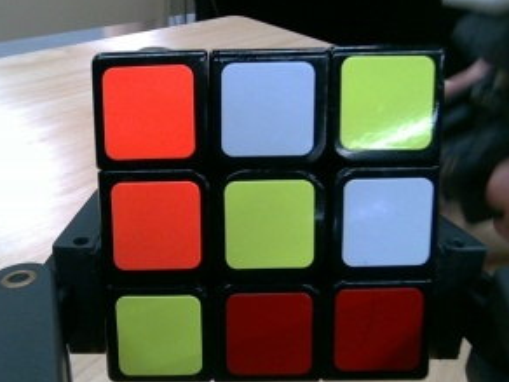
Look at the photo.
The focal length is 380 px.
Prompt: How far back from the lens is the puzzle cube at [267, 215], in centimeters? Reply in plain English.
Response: The puzzle cube at [267, 215] lies at roughly 6.8cm from the camera.

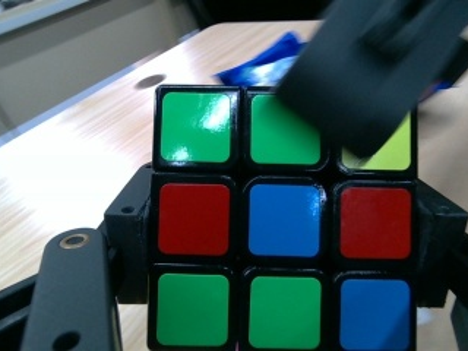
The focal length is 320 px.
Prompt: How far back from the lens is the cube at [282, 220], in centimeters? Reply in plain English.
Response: The cube at [282, 220] lies at roughly 7.0cm from the camera.

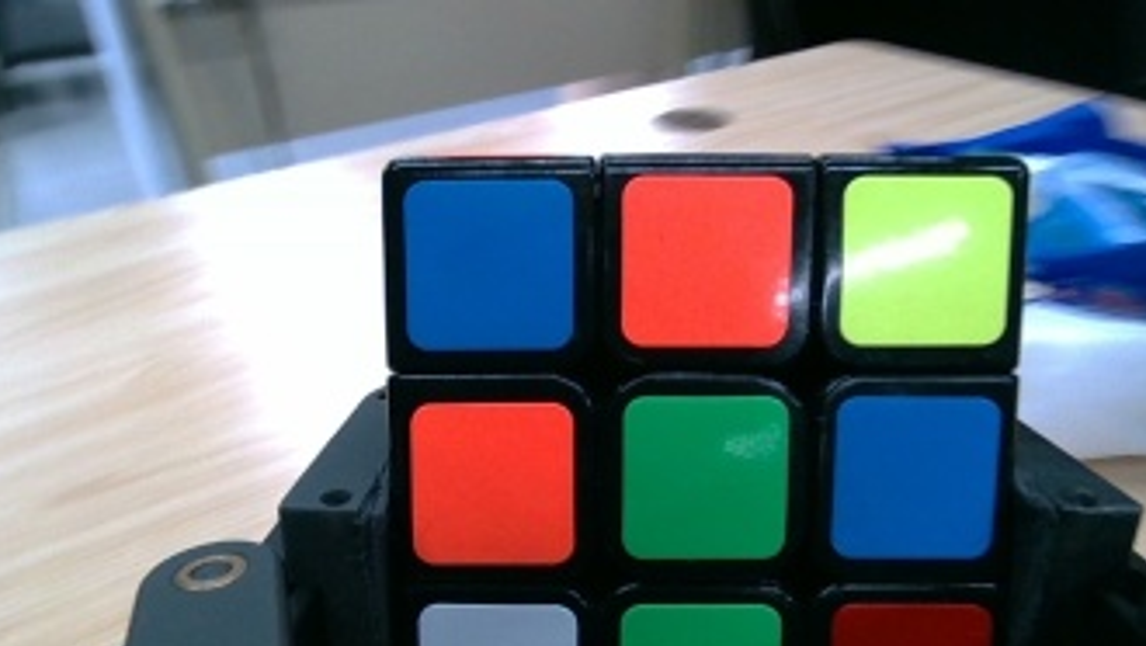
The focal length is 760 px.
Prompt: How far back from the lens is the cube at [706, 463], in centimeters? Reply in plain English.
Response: The cube at [706, 463] lies at roughly 7.6cm from the camera.

